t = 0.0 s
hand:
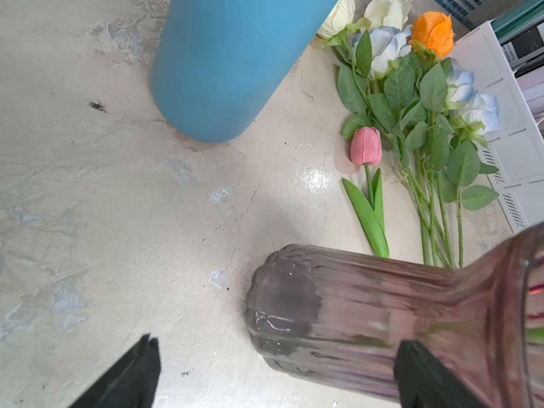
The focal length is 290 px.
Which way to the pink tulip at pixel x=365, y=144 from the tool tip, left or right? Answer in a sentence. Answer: To line up with the pink tulip at pixel x=365, y=144, the gripper must shift right.
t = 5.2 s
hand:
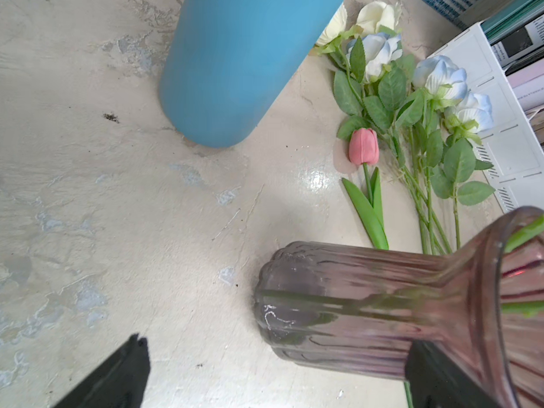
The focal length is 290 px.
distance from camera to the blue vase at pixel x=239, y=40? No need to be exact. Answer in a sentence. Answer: The distance from the camera to the blue vase at pixel x=239, y=40 comes out to 7 inches.
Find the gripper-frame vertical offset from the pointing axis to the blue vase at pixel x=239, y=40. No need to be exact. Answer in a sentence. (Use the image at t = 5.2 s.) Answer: Relative to where the jaws point in the wrist view, the blue vase at pixel x=239, y=40 is 3 inches up.
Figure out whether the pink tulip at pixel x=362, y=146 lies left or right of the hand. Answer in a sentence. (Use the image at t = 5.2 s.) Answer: For alignment with the pink tulip at pixel x=362, y=146, the direction of travel is right.
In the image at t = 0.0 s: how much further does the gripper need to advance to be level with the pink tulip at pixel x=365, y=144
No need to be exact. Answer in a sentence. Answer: Along where the gripper points, the separation between its tips and the pink tulip at pixel x=365, y=144 is 10 inches.
